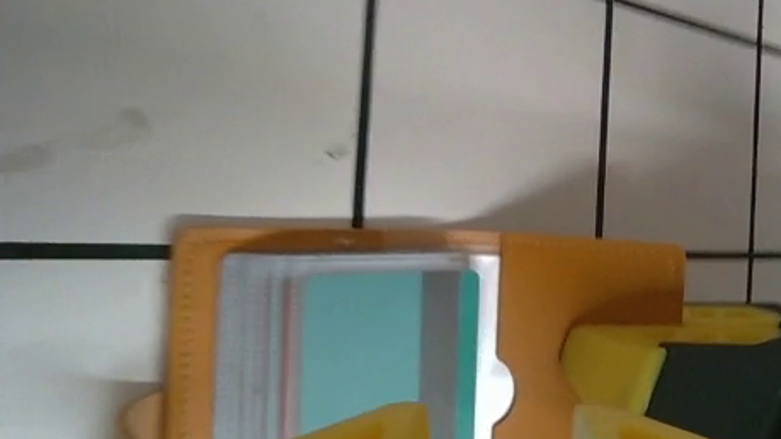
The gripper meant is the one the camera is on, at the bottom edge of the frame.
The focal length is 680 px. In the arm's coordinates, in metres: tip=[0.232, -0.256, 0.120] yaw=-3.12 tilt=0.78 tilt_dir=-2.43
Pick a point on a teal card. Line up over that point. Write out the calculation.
Teal card: pixel (359, 347)
Spot straight below the gripper: (264, 323)
Error right in the image ≈ 0.026 m
Error up in the image ≈ -0.010 m
Image right, in the arm's axes = (cos(yaw), sin(yaw)) = (cos(-3.12), sin(-3.12)) = (-1.000, -0.022)
Image up, in the arm's axes = (-sin(yaw), cos(yaw)) = (0.022, -1.000)
Move = error right × image right + error up × image up = 0.026 × (-1.000, -0.022) + (-0.010) × (0.022, -1.000) = (-0.026, 0.009) m
Goal = tip + move = (0.232, -0.256) + (-0.026, 0.009) = (0.206, -0.247) m
Length of the move = √((-0.026)² + 0.009²) = 0.028 m
Lined up before moving (within 0.02 m)? 0.028 ≥ 0.02, so no
